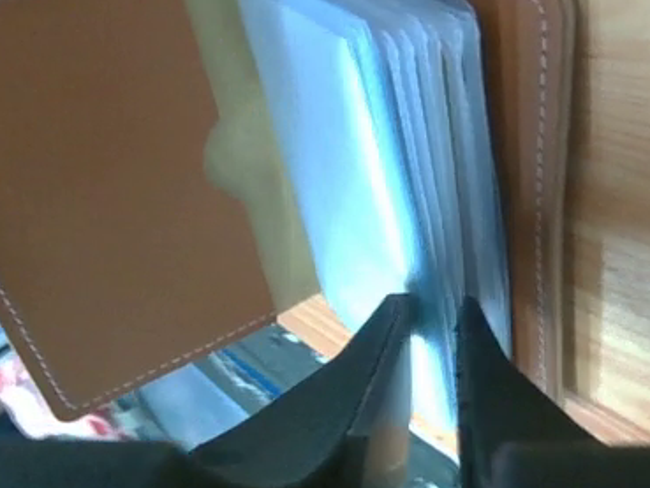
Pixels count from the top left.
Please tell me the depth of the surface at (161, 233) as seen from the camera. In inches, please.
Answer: 7.0
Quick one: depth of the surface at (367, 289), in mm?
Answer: 161
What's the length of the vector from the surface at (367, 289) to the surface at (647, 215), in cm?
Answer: 6.3
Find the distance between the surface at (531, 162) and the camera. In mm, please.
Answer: 126
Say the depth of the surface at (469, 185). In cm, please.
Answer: 12.9
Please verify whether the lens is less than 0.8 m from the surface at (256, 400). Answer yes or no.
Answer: Yes
